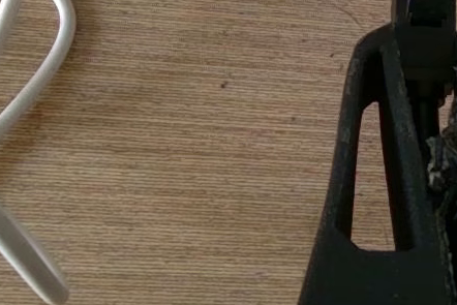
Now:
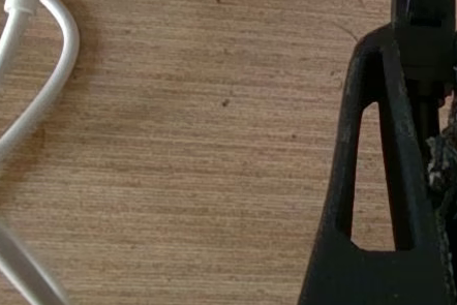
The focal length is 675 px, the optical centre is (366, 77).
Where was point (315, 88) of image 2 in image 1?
[315, 70]
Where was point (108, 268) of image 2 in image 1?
[104, 250]
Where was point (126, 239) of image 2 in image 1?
[123, 221]
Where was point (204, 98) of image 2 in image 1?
[202, 80]
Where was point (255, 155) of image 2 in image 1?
[254, 137]
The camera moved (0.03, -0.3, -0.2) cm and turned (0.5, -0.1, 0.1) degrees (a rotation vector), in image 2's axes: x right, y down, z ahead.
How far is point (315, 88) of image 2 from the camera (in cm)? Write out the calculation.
In image 1: (315, 70)
Lens distortion: small
Without the rotation = (315, 70) rotated by (-0.5, 0.1, -0.1) degrees = (316, 76)
Parallax in y = 76 - 88 = -12 px
Pixels from centre = 76 - 77 = -1 px
Depth = (focal length * move down - pixels from centre * move ahead) / parallax = (675 * (-0.3) - (-1) * (-0.2)) / (-12) = (-202.5 - 0.2) / (-12) = -202.7 / (-12) = 16.9 cm
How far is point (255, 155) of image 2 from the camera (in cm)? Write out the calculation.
In image 1: (254, 137)
Lens distortion: small
Without the rotation = (254, 137) rotated by (-0.5, 0.1, -0.1) degrees = (255, 143)
Parallax in y = 143 - 155 = -12 px
Pixels from centre = 143 - 77 = 66 px
Depth = (focal length * move down - pixels from centre * move ahead) / parallax = (675 * (-0.3) - 66 * (-0.2)) / (-12) = (-202.5 - (-13.2)) / (-12) = -189.3 / (-12) = 15.8 cm
